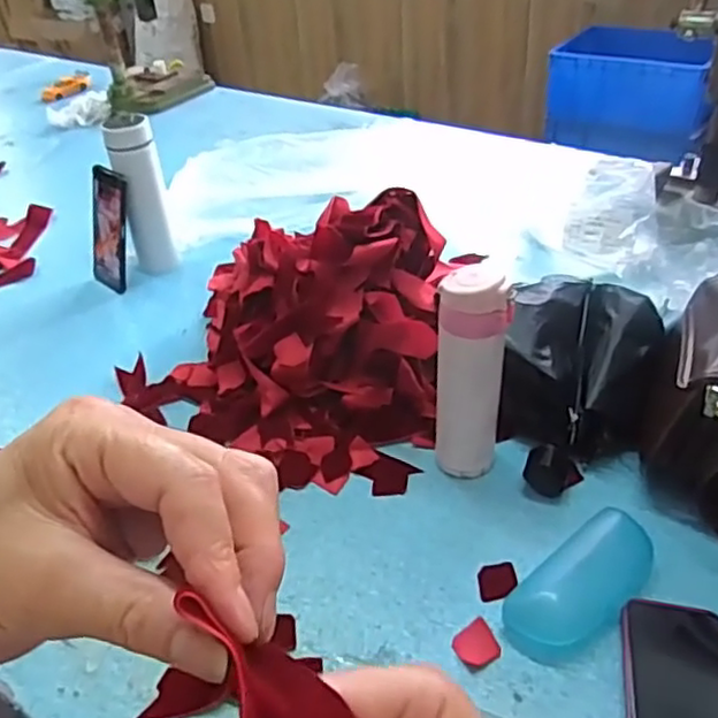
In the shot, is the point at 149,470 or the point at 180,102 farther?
the point at 180,102

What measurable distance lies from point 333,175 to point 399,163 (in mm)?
121

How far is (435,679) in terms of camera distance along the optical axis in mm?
247

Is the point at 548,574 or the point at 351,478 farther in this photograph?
the point at 351,478

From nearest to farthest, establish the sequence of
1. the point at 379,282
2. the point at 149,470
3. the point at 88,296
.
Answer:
the point at 149,470 < the point at 379,282 < the point at 88,296

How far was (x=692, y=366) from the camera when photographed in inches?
25.68

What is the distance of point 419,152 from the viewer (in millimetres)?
1315

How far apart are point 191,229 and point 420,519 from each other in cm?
69.9

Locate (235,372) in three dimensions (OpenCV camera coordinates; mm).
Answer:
(-140, 15, 825)

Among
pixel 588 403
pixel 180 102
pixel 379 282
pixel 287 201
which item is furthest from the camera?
pixel 180 102

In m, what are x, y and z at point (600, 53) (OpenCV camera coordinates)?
(0.854, -1.082, 2.582)

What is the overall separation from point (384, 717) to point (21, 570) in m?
0.12

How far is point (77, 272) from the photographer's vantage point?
44.25 inches

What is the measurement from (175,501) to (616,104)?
272.5 cm

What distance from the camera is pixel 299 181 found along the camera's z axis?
1273mm

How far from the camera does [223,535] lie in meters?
0.21

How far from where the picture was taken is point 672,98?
8.004 ft

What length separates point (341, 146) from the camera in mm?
1320

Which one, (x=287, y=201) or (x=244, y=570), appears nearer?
(x=244, y=570)

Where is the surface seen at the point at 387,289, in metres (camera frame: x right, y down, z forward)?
(0.031, -0.075, 0.790)

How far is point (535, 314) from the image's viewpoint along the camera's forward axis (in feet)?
2.45

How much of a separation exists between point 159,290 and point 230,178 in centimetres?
29.7

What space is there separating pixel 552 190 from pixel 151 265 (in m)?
0.66
